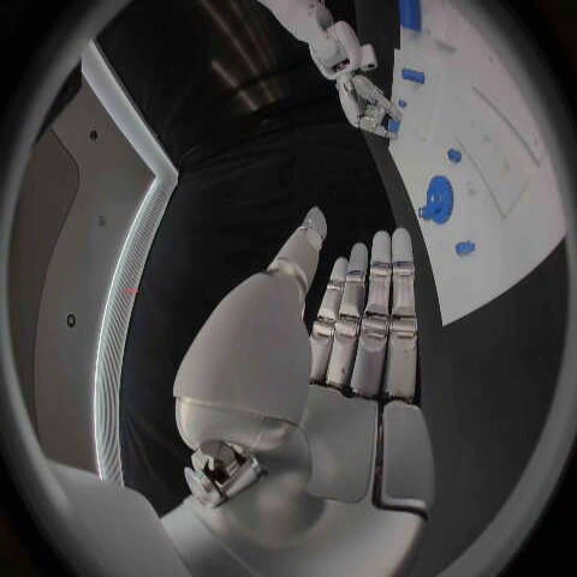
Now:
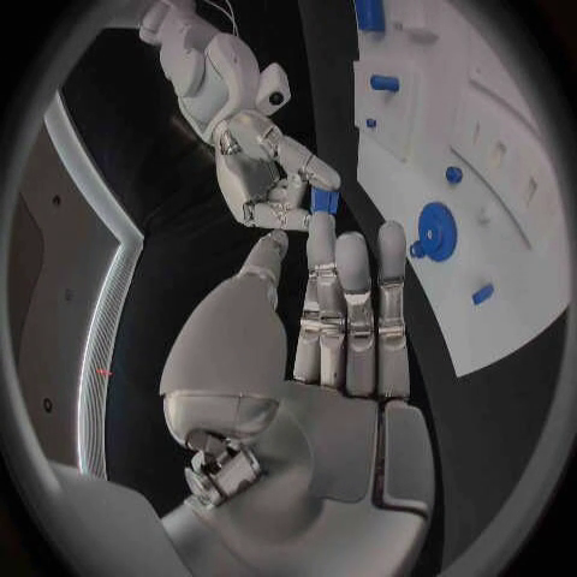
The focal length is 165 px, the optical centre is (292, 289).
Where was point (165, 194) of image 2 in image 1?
[202, 135]
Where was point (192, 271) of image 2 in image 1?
[226, 208]
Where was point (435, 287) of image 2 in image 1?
[435, 245]
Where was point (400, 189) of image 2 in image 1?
[418, 161]
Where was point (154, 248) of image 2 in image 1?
[188, 185]
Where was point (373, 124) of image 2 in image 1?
[403, 105]
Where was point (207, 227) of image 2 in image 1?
[242, 170]
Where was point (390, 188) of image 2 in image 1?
[410, 159]
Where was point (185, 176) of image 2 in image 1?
[224, 119]
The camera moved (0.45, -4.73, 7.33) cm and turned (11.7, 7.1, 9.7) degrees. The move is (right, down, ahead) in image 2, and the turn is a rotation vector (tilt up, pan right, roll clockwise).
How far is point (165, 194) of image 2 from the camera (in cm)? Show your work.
Same point in image 1: (202, 135)
Lens distortion: too large to triangulate
Depth by eye ≈ 114.5 cm
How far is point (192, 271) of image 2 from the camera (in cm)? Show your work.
Same point in image 1: (226, 208)
Lens distortion: too large to triangulate
Depth by eye ≈ 89.8 cm
